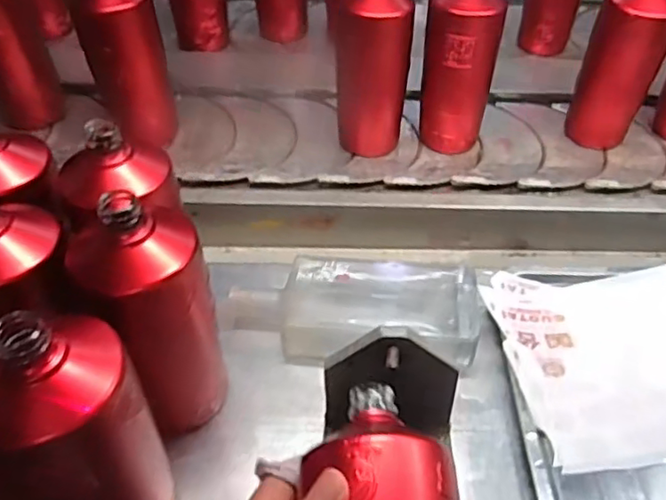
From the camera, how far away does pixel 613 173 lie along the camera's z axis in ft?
2.236

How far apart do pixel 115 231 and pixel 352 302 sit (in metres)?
0.226

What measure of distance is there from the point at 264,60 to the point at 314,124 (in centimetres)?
19.0

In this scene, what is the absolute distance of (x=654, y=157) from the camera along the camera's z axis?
701 millimetres

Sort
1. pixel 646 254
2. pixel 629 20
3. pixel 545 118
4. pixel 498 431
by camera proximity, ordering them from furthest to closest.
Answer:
pixel 545 118 > pixel 646 254 > pixel 629 20 > pixel 498 431

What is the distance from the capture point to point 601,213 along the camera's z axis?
63.8 cm

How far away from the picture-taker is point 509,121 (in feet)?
2.494

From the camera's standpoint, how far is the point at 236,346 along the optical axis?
0.562 metres

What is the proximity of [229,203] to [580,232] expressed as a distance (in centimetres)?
39.5

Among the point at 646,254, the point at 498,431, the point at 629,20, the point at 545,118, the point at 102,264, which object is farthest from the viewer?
the point at 545,118

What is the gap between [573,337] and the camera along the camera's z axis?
551 millimetres

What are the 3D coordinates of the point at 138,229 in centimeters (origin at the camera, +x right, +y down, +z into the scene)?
(-12.3, -1.4, 38.2)

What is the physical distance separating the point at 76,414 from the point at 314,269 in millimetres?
281

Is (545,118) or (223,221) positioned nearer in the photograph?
(223,221)

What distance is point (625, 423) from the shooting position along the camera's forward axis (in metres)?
0.492

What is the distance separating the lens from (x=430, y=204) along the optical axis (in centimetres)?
65.1

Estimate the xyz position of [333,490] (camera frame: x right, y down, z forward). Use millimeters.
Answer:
(1, 107, 268)

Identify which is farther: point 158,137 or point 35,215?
point 158,137

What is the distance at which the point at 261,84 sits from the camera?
2.777 ft

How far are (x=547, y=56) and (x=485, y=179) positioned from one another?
333 mm

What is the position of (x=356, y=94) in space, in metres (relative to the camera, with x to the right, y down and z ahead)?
(0.027, -0.178, 0.666)

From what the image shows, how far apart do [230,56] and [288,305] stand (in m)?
0.518

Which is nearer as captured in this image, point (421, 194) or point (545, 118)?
point (421, 194)
